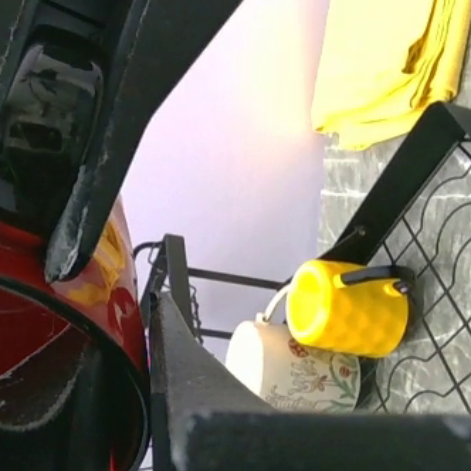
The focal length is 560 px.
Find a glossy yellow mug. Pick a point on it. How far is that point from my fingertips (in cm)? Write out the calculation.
Where the fingertips would meet: pixel (137, 302), depth ≈ 14.9 cm
Glossy yellow mug: pixel (342, 307), depth ≈ 50.0 cm
Forward = object depth − fingertip depth = 50.0 − 14.9 = 35.1 cm
Right of the fingertips ≈ 17.1 cm
Down from the fingertips ≈ 4.6 cm
Distance = √(forward² + right² + down²) = √(35.1² + 17.1² + 4.6²) = 39.3 cm
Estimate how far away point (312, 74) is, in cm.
80.5
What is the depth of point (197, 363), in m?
0.094
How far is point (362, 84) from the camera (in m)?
0.654
